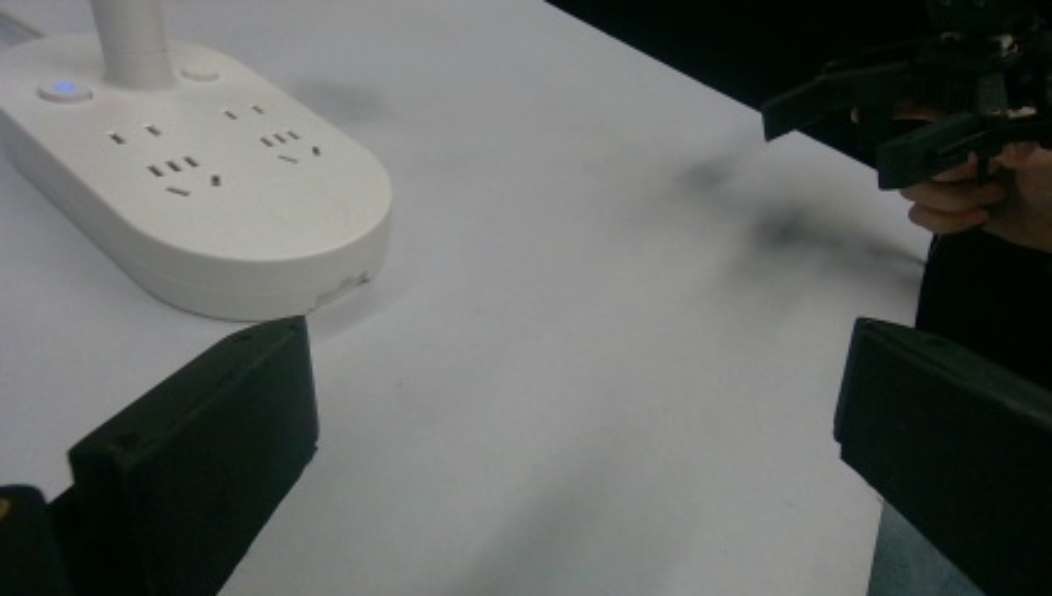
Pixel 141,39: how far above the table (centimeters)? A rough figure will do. 5
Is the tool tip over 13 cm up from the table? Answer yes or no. no
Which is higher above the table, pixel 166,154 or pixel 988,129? pixel 988,129
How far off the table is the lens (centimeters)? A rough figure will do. 16
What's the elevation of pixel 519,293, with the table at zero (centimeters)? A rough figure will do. 0
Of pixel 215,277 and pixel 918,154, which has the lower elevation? pixel 215,277
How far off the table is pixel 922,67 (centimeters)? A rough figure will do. 12
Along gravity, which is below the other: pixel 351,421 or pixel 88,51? pixel 351,421
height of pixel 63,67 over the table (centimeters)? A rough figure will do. 3
